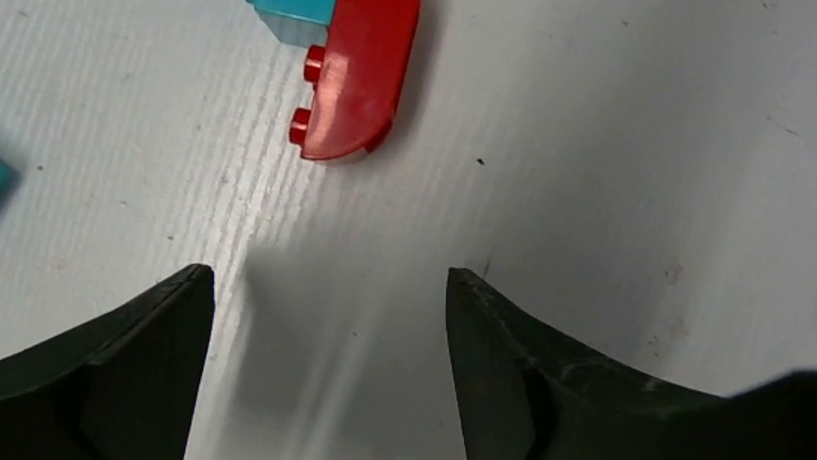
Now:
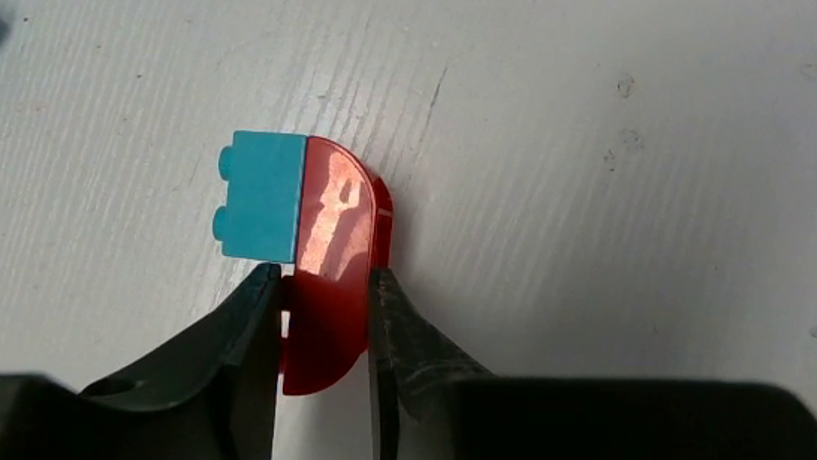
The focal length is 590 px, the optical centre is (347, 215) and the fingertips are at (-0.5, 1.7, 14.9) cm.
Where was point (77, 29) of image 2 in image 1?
[99, 181]
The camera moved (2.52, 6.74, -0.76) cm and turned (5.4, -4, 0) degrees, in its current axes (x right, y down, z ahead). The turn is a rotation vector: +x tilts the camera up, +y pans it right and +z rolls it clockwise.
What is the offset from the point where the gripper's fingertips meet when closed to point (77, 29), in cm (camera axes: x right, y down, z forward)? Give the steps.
In image 1: (99, 181)
Lens distortion: small
Without the rotation = (99, 181) rotated by (-5.4, 4, 0) degrees = (146, 237)
Disparity in y = 237 − 29 = 208 px
Pixels from centre = 237 − 215 = 22 px
Depth = (focal length × move down − pixels from centre × move ahead) / disparity = (590 × 6.74 − 22 × (-0.76)) / 208 = (3976.6 − (-16.72)) / 208 = 3993.32 / 208 = 19.2 cm
Right of the camera = (x − centre x) × depth / focal length = (77 − 347) × 19.2 / 590 = -8.8 cm
Down from the camera = (y − centre y) × depth / focal length = (29 − 215) × 19.2 / 590 = -6.1 cm
Offset = (right, down, depth) − fingertips = (-8.8, -6.1, 19.2) − (-0.5, 1.7, 14.9) = (-8.3, -7.8, 4.3) cm
Between the fingers? no
